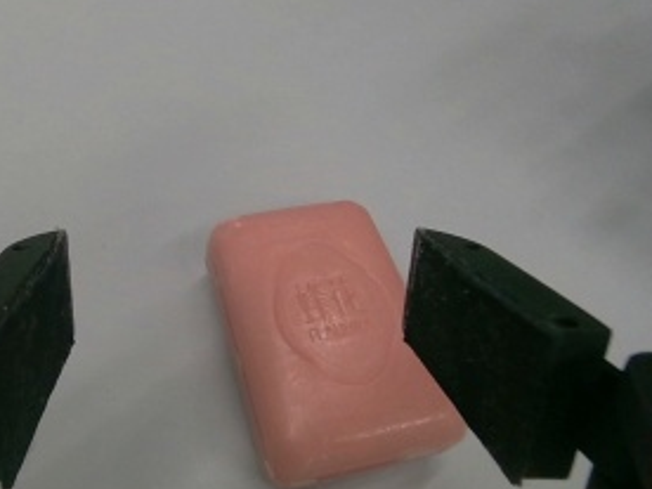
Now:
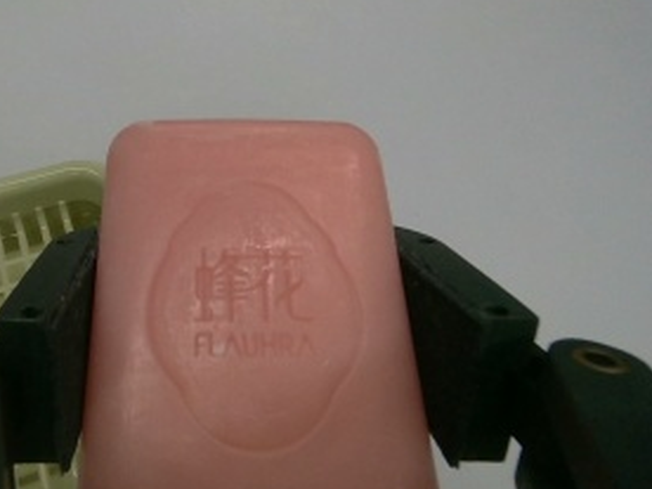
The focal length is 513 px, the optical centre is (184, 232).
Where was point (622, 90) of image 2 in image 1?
[363, 61]
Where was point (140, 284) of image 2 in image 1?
moved
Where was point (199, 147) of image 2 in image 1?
moved
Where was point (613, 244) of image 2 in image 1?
hidden
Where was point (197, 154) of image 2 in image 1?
moved
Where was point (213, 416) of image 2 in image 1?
moved
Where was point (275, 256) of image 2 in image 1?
moved
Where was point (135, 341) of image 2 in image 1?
moved
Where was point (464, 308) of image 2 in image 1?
on the gripper
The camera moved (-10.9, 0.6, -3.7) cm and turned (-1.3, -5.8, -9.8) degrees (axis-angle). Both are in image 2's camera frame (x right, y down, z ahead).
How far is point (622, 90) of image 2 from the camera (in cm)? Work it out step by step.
Match in image 1: (363, 61)
Lens distortion: small
Corrected for the turn = (363, 61) rotated by (1.3, 5.8, 9.8) degrees = (454, 79)
Disparity in x = 454 - 622 = -168 px
Pixels from centre = 454 - 184 = 270 px
Depth = (focal length × move right - pixels from centre × move ahead) / disparity = (513 × (-10.9) - 270 × (-3.7)) / (-168) = (-5591.7 - (-999)) / (-168) = -4592.7 / (-168) = 27.3 cm
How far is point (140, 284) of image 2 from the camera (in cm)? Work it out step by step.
Match in image 1: it moved, so can't triangulate
Depth ≈ 7.2 cm
